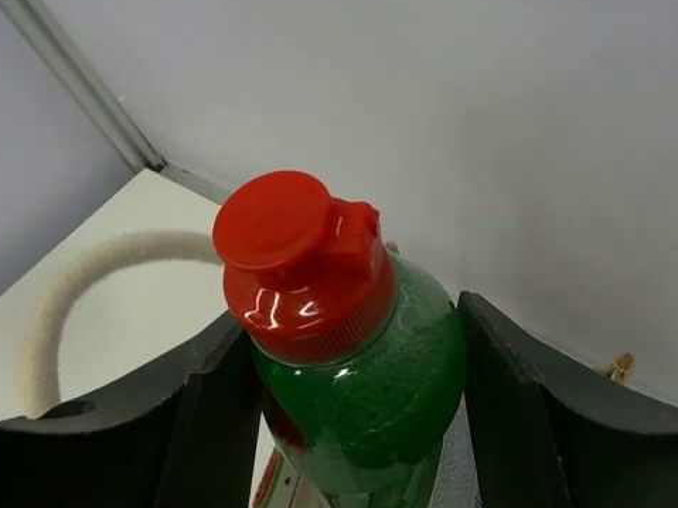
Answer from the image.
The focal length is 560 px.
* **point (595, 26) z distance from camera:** 19.2 centimeters.
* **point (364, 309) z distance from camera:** 9.4 centimeters.
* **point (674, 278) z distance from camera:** 26.3 centimeters.
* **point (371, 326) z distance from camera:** 9.9 centimeters.
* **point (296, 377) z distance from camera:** 10.6 centimeters.
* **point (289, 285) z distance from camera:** 9.1 centimeters.
